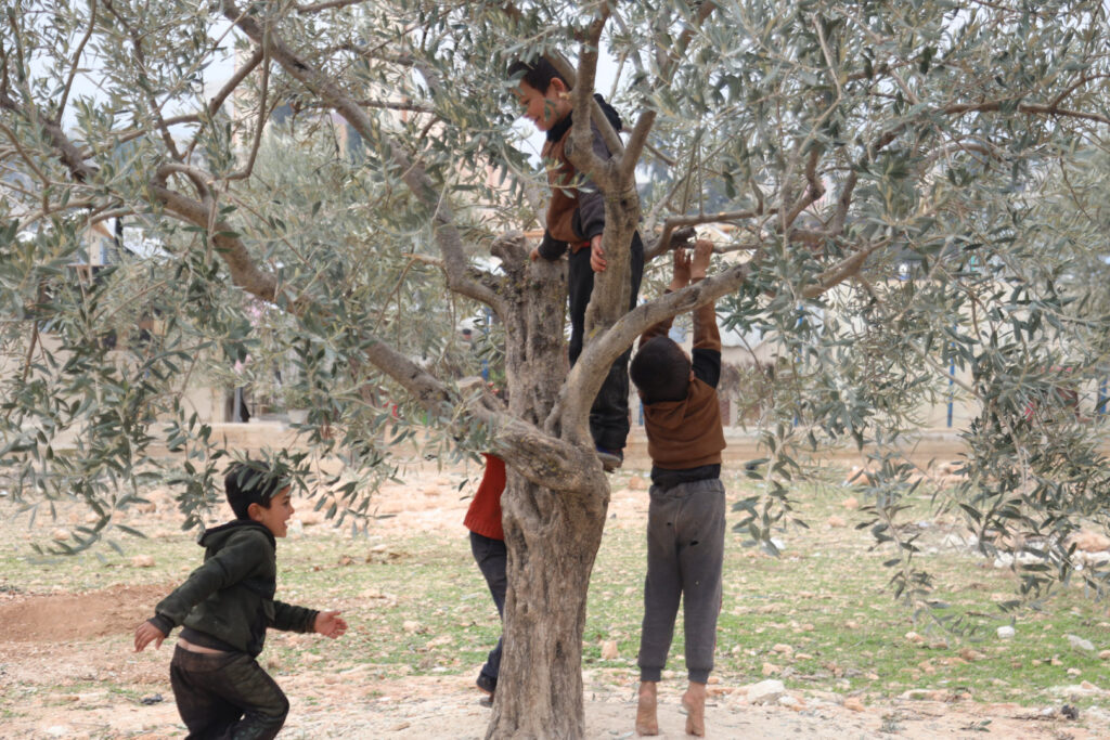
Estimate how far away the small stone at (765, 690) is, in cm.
621.9
